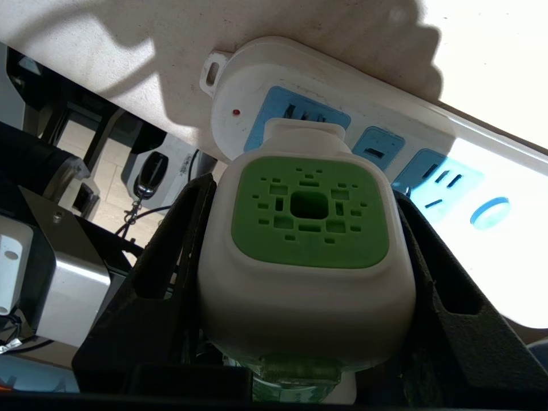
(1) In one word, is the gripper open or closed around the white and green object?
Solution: Closed
(2) Is the surface at (37, 156) located more distant from the camera compared to the surface at (343, 177)? Yes or no?
Solution: Yes.
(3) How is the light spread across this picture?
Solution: Unevenly, with bright areas and dark shadows
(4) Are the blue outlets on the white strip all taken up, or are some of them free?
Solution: Some of the blue outlets are free, with nothing plugged into them.
(5) In the actual world, the power strip seen at (468, 170) is how far from the surface at (544, 217)?
Solution: Looks like 5 centimeters.
(6) Distance from camera to the surface at (378, 69): does it exceed 30 centimeters? Yes or no?
Solution: No.
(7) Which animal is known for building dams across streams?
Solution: The beaver
(8) Need depth of the power strip seen at (468, 170) from the camera.
Solution: Close to 17 centimeters.
